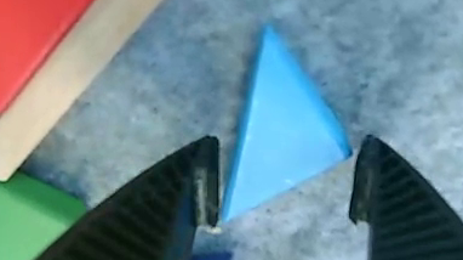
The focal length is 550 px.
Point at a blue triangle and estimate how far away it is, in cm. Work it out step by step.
Location: (293, 140)
Opposite edges: (242, 122), (349, 148)
Span in the image = √((349 − 242)² + (148 − 122)²) = 110 px
Actual span ≈ 2.4 cm
Distance from the camera = focal length × actual span / span in the image = 550 × 2.4 / 110 = 12.0 cm
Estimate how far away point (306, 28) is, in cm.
11.3
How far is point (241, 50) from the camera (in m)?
0.12
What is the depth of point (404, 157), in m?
0.12
